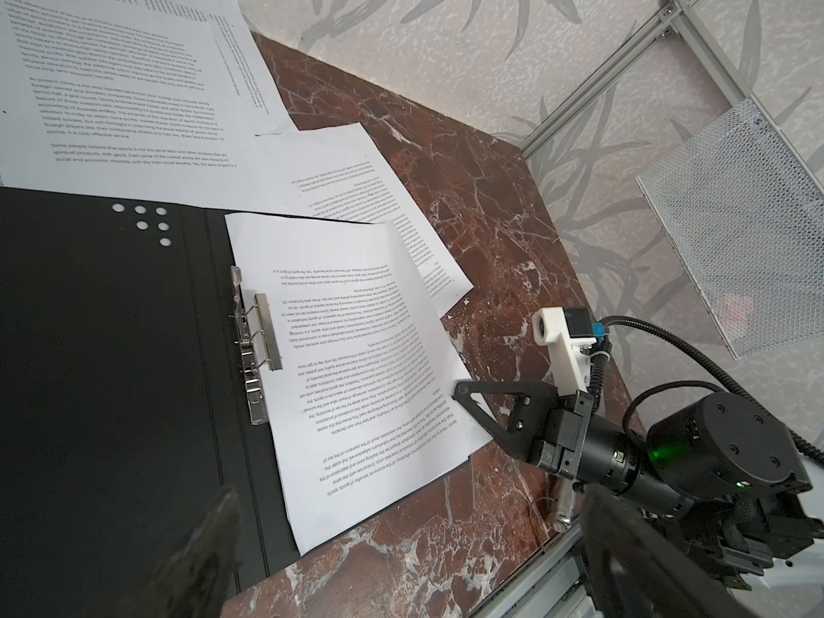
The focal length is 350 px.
**What are the components, in centimetres, of the vector that starts at the fingertips and ends at the black folder? Use camera axes x right, y down, z forward.**
(-21.4, 2.6, 13.6)

